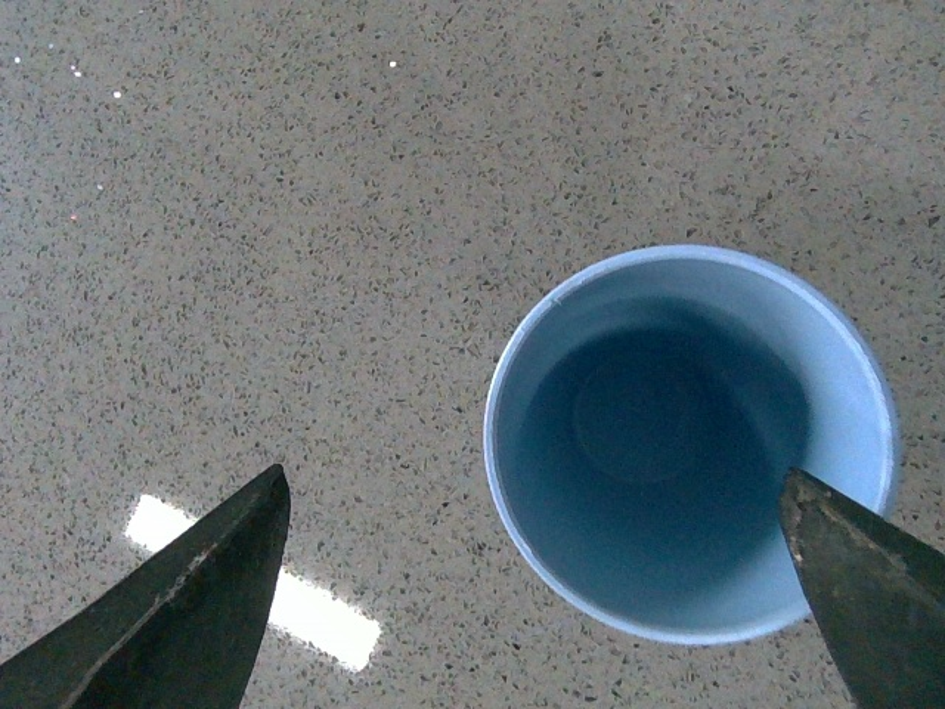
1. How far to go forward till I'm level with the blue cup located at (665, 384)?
Approximately 10.1 centimeters.
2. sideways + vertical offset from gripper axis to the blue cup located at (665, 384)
Right by 6.0 centimeters; down by 4.3 centimeters.
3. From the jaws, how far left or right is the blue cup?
Right by 6.0 centimeters.
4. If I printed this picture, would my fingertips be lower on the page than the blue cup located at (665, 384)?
Yes.
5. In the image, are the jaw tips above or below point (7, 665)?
Above.
